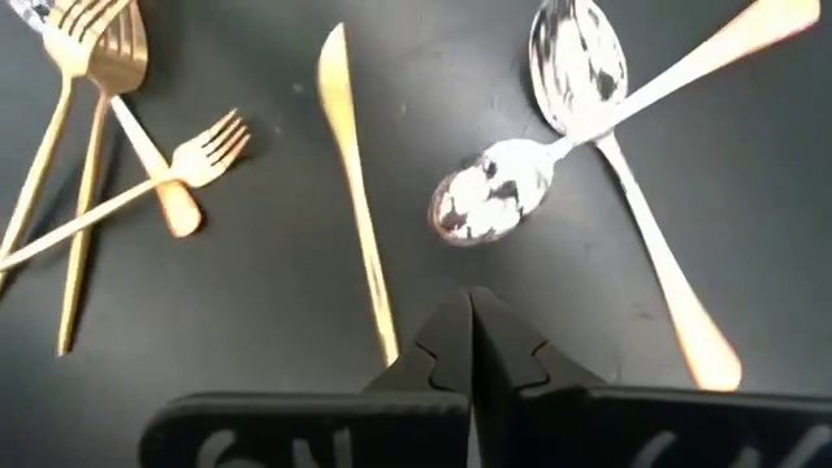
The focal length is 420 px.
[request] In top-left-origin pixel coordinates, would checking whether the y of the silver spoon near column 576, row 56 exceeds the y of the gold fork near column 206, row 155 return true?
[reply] no
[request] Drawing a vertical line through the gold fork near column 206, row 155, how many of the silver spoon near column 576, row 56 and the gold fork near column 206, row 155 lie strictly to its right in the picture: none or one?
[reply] one
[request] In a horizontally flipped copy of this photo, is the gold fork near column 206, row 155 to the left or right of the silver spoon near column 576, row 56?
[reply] right
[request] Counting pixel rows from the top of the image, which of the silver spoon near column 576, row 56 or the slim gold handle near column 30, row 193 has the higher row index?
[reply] the slim gold handle
